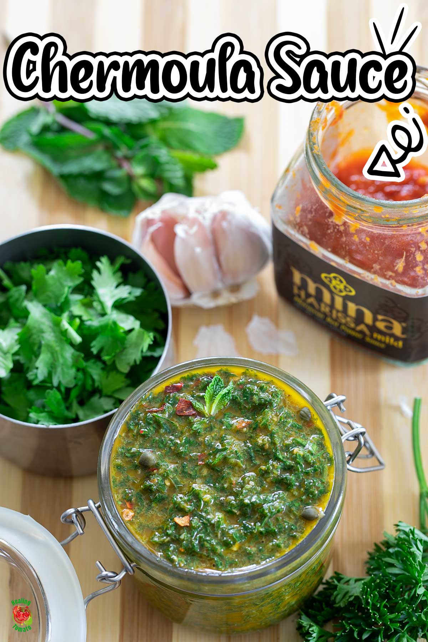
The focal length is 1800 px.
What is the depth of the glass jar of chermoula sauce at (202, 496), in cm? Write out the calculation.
Edge pixels: (291, 375), (165, 615)
Real span ≈ 8.9 cm
Apparent span = sqrt((291 - 165)^2 + (615 - 375)^2) = 271 px
Depth = focal length * real span / apparent span = 1800 * 8.9 / 271 = 59.1 cm
